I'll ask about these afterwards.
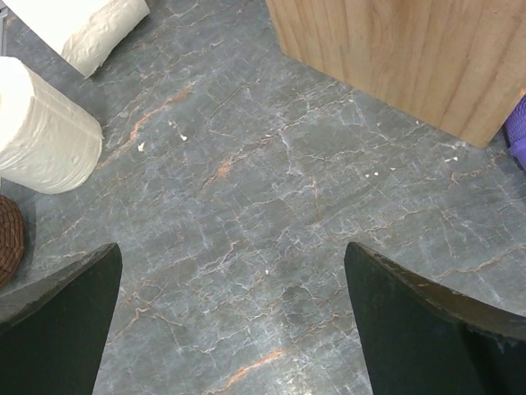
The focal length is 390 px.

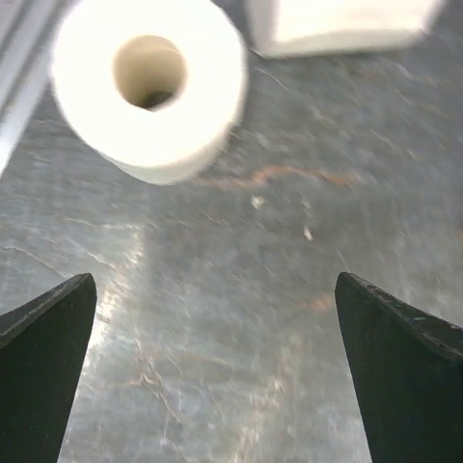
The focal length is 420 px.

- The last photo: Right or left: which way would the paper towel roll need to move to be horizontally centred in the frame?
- Right.
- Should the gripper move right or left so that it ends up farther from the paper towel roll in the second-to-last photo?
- Right.
